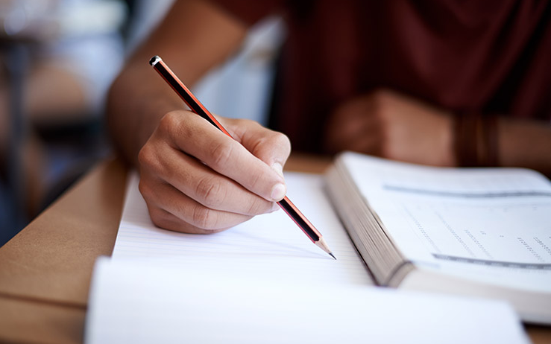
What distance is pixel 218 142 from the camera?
37 cm

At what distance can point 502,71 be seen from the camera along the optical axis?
0.80 metres

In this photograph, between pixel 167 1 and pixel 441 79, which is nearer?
pixel 441 79

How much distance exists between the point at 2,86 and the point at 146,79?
1370mm

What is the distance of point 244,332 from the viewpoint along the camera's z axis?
270mm

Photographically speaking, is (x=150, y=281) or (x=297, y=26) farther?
(x=297, y=26)

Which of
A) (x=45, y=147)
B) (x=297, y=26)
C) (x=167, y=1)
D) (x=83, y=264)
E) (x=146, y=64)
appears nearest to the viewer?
(x=83, y=264)

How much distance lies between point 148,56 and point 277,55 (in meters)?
0.42

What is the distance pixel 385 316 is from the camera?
0.92ft

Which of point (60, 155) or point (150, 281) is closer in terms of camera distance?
point (150, 281)

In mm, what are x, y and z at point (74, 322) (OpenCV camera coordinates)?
(-136, 102, 291)

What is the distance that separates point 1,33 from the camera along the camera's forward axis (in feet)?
4.01

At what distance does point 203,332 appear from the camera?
0.27 m

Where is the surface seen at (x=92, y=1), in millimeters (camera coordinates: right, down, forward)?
(-853, -796, 2012)

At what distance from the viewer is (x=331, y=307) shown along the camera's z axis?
0.28m

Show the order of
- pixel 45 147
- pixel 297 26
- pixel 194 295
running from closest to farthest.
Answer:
1. pixel 194 295
2. pixel 297 26
3. pixel 45 147

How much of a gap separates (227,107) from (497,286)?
2836mm

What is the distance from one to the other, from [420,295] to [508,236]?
0.17 m

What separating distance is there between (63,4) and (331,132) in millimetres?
1387

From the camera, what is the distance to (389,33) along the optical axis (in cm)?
83

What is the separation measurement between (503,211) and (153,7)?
311 centimetres

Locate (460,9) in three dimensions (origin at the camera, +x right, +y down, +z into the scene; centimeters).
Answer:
(32, -28, 75)

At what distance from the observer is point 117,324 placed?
263mm
